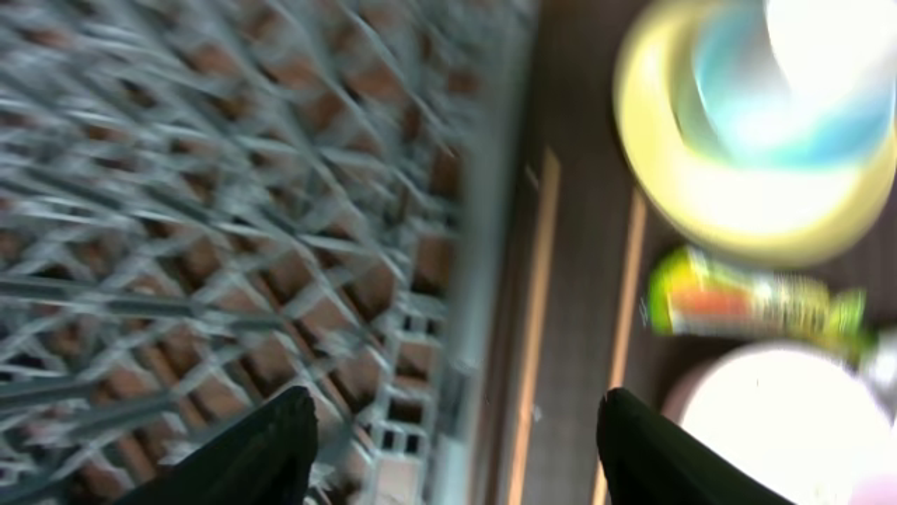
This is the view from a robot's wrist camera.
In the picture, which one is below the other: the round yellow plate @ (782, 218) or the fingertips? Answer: the fingertips
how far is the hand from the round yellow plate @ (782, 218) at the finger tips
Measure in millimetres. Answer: 302 millimeters
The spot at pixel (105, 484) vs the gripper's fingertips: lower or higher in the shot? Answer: lower
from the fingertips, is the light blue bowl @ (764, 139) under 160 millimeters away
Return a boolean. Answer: false
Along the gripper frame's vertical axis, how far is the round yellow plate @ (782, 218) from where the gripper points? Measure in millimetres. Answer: 38 millimeters down
